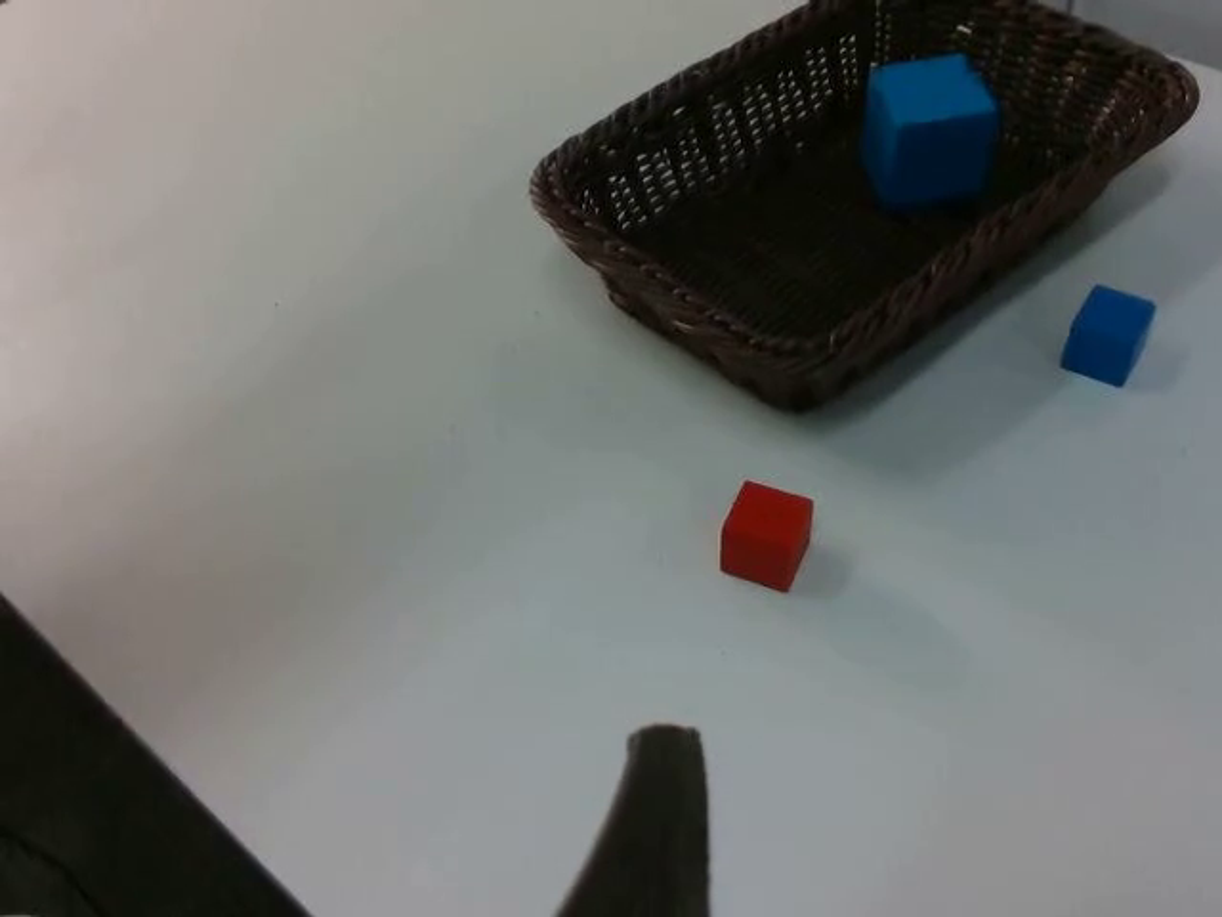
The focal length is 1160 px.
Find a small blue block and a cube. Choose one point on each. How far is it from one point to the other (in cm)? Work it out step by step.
Small blue block: pixel (1108, 333), depth ≈ 51.4 cm
Cube: pixel (928, 130), depth ≈ 56.2 cm
Difference in the image plane ≈ 12.3 cm
Depth difference = 56.2 - 51.4 = 4.8 cm
Total distance = sqrt(difference in the image plane^2 + depth difference^2) = sqrt(12.3^2 + 4.8^2) = 13.2 cm
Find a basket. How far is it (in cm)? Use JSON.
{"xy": [669, 287], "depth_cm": 50.2}
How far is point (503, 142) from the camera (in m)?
0.690
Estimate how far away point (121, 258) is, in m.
0.636
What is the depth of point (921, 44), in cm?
66.1
